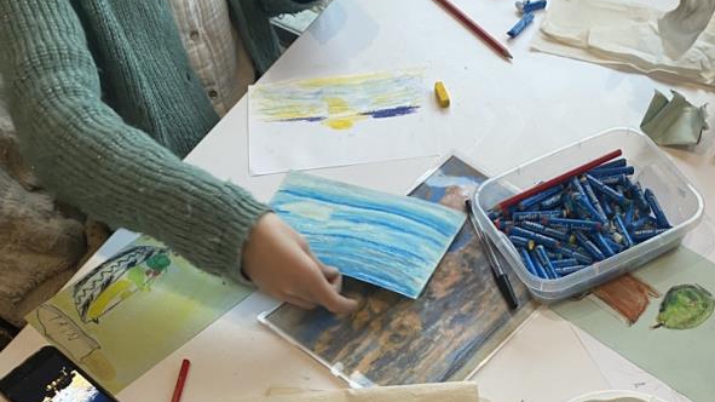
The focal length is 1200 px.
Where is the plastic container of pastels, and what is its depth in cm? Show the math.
Pixel: (588, 212)
Endpoints: (489, 236), (695, 188)
Apparent span = √((695 - 489)² + (236 - 188)²) = 212 px
Real span ≈ 24.0 cm
Distance from the camera = focal length × real span / apparent span = 1200 × 24.0 / 212 = 135.8 cm
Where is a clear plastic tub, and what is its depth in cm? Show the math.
Pixel: (576, 156)
Endpoints: (482, 229), (695, 188)
Apparent span = √((695 - 482)² + (229 - 188)²) = 217 px
Real span ≈ 25.2 cm
Distance from the camera = focal length × real span / apparent span = 1200 × 25.2 / 217 = 139.4 cm
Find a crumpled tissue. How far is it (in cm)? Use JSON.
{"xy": [638, 39], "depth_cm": 154.0}
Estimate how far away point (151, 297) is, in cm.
132.0
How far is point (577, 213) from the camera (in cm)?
136.1
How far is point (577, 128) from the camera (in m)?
1.455
